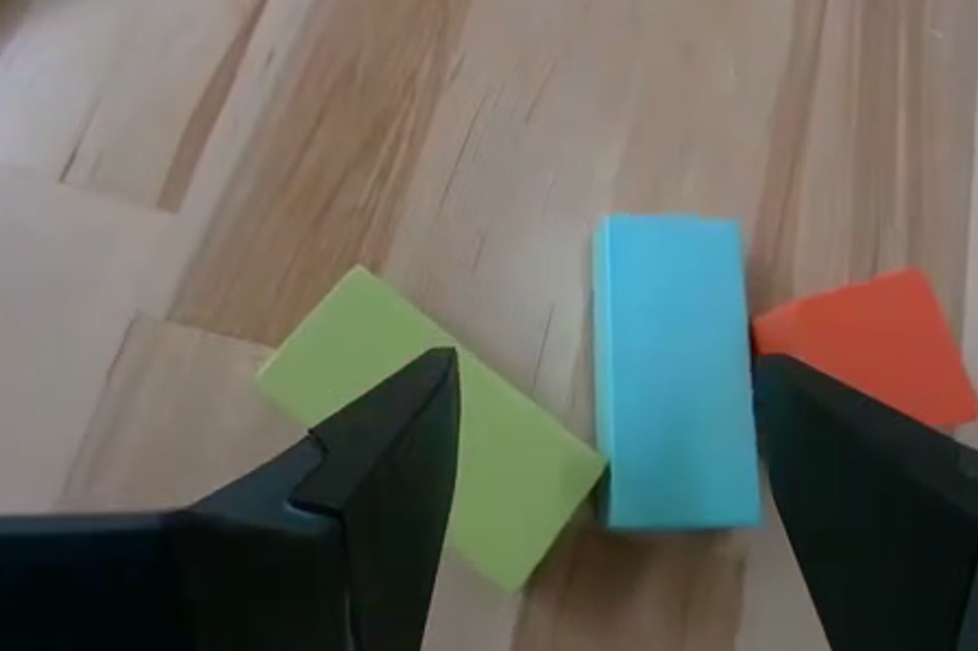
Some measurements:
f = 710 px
What planar move lines the claw up with the green block seen at (508,469), no forward motion?
=> Left 0.8 in, down 0.9 in.
Is the red block seen at (870,347) less than 5 in away from the gripper tips or not?
=> Yes.
how far r the fingers from the cyan block seen at (674,369)
=> Around 1.2 in.
What's the along-axis gap between the gripper tips and the green block seen at (508,469)?
=> Around 0.4 in.
